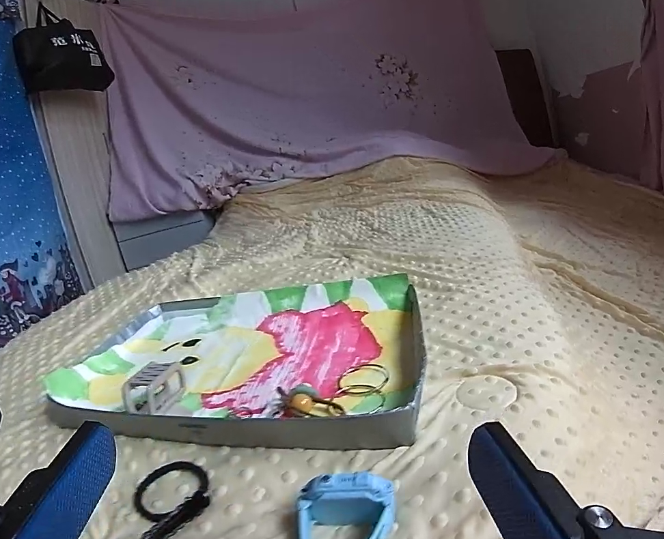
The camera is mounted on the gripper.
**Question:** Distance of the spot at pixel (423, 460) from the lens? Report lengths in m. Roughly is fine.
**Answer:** 0.24 m

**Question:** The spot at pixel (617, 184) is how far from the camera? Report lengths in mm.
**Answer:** 954 mm

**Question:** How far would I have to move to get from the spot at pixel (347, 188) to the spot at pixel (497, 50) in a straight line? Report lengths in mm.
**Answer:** 981 mm

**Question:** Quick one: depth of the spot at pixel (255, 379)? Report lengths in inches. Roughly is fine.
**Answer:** 15 in

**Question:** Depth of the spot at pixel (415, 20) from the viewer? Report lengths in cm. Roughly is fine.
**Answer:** 155 cm

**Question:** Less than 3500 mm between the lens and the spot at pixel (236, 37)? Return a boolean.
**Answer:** true

